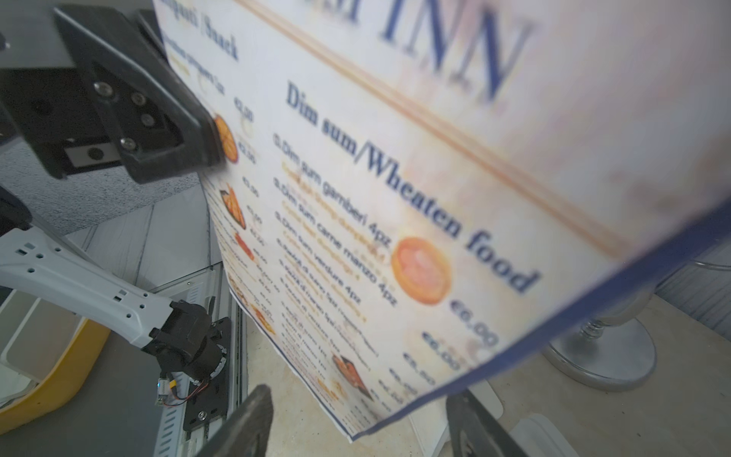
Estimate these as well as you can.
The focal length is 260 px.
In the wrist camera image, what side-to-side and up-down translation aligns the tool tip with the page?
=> right by 1.6 centimeters, up by 8.2 centimeters
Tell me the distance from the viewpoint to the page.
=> 4.0 centimeters
